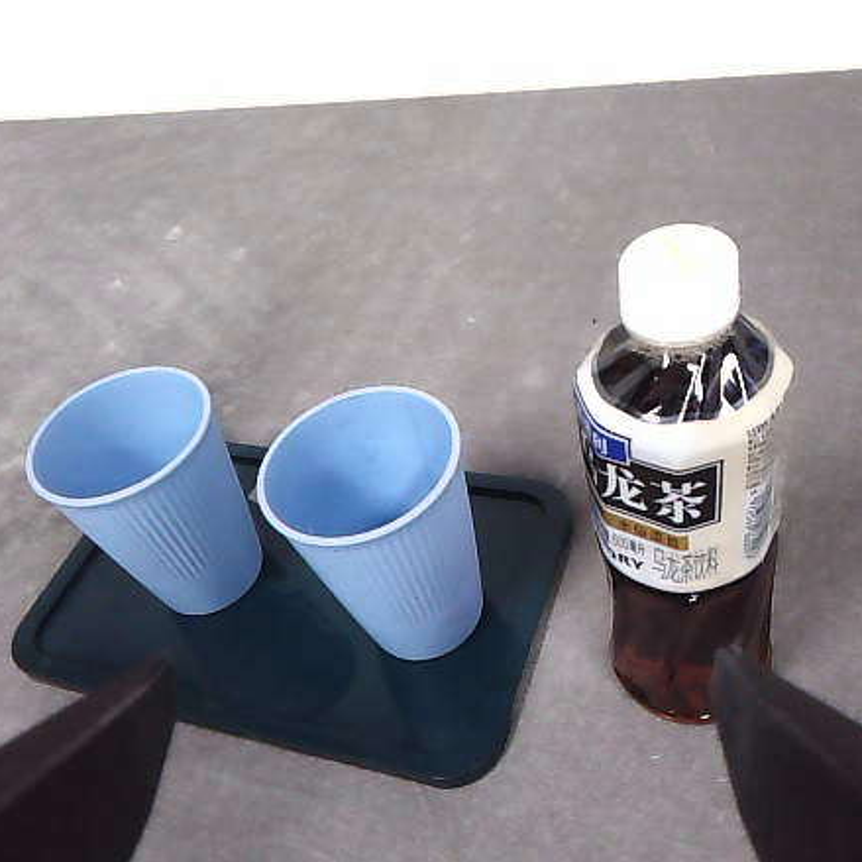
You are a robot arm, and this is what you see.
Q1. If the image were wrongly displayed as its mirror image, which way would one look from the white cap near (678, 269) to find the blue cup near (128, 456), right or left?
A. right B. left
A1. A.

Q2. If I'm setting the blue cup down, will it need less room than the white cap near (678, 269)?
A. yes B. no
A2. B.

Q3. A pointer held at the bottle near (684, 383) should indicate the blue cup. Which way in the image does it aim horizontally, right or left?
A. right B. left
A3. B.

Q4. If the blue cup were tagged 'small' and the white cap near (678, 269) tagged 'large', would the tags be wrong?
A. yes B. no
A4. A.

